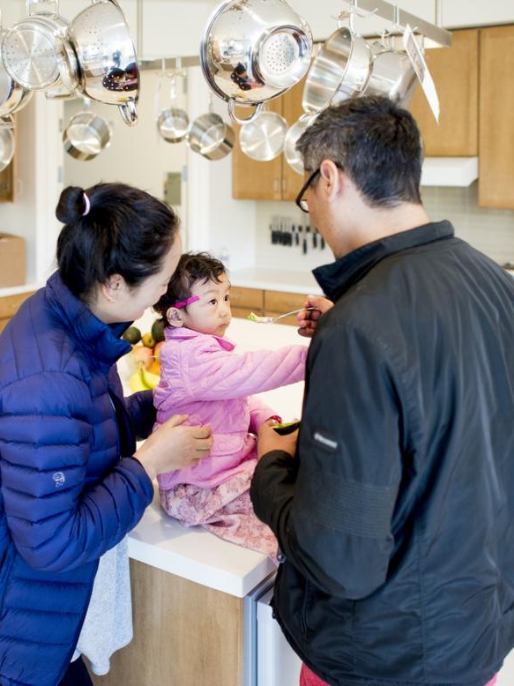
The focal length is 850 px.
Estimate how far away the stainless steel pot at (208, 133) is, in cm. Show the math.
Endpoints: (211, 111), (211, 161)
Actual size ~ 20.0 cm
Apparent size = 161 - 111 = 50 px
Depth = focal length * actual size / apparent size = 850 * 20.0 / 50 = 340.0 cm
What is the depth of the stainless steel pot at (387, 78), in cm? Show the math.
Endpoints: (402, 51), (386, 97)
Actual size ~ 13.5 cm
Apparent size = sqrt((402 - 386)**2 + (97 - 51)**2) = 49 px
Depth = focal length * actual size / apparent size = 850 * 13.5 / 49 = 234.2 cm
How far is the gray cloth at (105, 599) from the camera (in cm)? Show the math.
Endpoints: (127, 542), (92, 671)
Actual size ~ 28.0 cm
Apparent size = sqrt((127 - 92)**2 + (671 - 542)**2) = 134 px
Depth = focal length * actual size / apparent size = 850 * 28.0 / 134 = 177.6 cm
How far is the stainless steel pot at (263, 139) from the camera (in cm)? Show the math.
Endpoints: (263, 110), (262, 162)
Actual size ~ 21.0 cm
Apparent size = sqrt((263 - 262)**2 + (162 - 110)**2) = 52 px
Depth = focal length * actual size / apparent size = 850 * 21.0 / 52 = 343.3 cm
